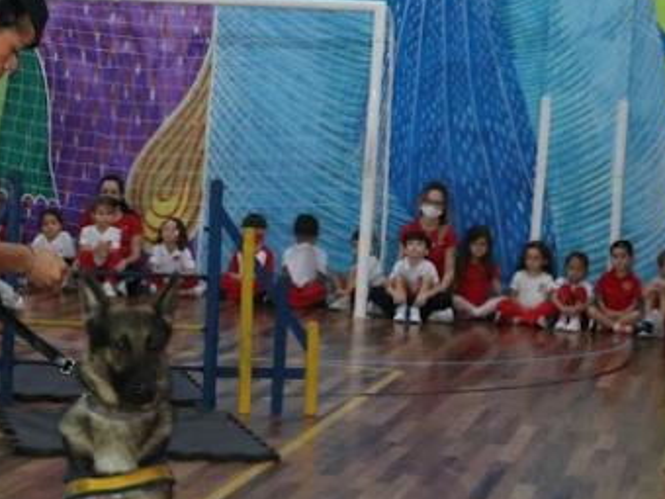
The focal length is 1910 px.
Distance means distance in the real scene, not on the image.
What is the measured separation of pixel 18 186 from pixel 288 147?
7.58m

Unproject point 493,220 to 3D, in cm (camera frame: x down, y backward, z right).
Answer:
(-26, -1719, 144)

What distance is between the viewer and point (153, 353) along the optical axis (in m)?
5.21

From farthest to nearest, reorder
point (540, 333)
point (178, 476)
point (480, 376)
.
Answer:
1. point (540, 333)
2. point (480, 376)
3. point (178, 476)

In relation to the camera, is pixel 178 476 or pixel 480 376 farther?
pixel 480 376

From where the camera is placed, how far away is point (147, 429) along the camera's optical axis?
206 inches

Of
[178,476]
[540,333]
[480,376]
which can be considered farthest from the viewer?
[540,333]

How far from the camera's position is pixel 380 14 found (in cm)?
1608

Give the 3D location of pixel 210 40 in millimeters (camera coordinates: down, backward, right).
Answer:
(-1935, -17643, -1132)

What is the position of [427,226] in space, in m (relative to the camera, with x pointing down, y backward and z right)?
(-0.20, -16.72, 0.82)

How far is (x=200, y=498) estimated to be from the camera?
850 cm

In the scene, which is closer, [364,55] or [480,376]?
[480,376]

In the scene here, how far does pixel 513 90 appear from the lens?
1717 centimetres

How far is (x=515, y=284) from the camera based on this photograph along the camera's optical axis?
16.6 metres

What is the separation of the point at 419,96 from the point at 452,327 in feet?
7.54

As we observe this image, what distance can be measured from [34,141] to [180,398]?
743 cm

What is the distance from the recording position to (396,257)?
1741 cm

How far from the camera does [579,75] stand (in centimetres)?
1705

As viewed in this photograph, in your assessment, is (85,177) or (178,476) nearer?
(178,476)

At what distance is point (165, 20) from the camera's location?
1775 cm

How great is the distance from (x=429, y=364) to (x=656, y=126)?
4407mm

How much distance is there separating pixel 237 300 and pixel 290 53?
2.36 metres

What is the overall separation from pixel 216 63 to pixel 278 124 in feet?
2.68
